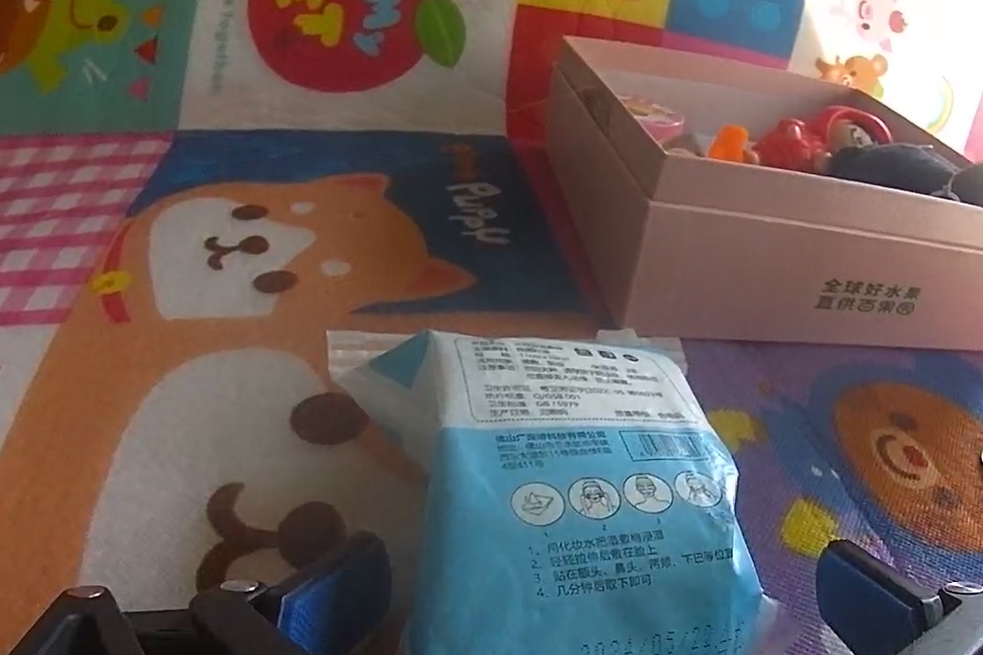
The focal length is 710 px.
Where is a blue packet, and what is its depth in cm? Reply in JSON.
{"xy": [588, 585], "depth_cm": 11.6}
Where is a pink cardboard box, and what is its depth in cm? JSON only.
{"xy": [699, 247], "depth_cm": 23.2}
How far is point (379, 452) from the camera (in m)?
0.188
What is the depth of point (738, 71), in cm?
38.7
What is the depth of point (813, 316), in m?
0.259
